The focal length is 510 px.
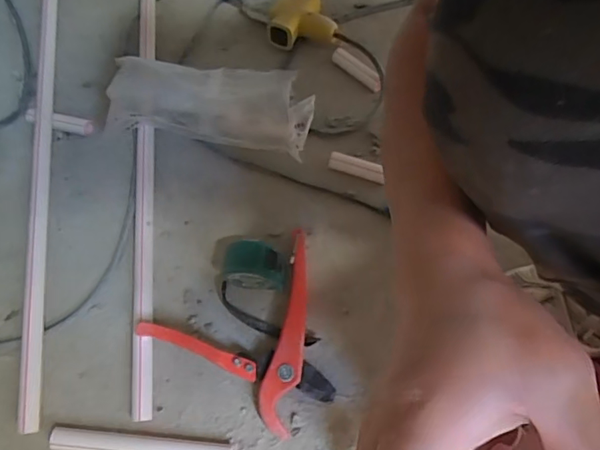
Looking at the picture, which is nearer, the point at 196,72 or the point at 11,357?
the point at 11,357

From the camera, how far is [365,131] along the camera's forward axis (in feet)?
2.084

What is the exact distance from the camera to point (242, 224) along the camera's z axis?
0.591 metres

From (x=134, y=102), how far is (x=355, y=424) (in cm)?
42.0

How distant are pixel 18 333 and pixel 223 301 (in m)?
0.221

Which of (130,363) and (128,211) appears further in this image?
(128,211)

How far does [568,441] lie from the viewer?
0.185 metres

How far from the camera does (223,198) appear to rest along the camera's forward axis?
1.996 ft

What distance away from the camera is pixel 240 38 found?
0.716 metres

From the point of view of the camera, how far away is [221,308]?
1.806ft

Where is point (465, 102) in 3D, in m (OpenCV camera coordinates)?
(0.056, -0.042, 0.175)

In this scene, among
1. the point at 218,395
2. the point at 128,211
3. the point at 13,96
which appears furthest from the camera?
the point at 13,96

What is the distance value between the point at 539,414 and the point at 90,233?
52.6 centimetres

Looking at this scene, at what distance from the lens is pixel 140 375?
508mm

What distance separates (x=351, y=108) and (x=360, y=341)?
0.296 meters

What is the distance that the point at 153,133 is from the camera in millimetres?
618

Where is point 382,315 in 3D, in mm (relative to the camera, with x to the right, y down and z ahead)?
(88, 97, 546)

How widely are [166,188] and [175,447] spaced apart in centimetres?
28.8

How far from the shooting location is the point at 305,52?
0.691 m

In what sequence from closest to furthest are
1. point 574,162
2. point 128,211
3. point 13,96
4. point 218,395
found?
1. point 574,162
2. point 218,395
3. point 128,211
4. point 13,96

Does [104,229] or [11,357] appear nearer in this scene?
[11,357]

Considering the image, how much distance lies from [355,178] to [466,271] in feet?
1.242

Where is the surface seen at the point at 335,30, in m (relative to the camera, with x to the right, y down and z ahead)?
(0.047, -0.258, 0.679)
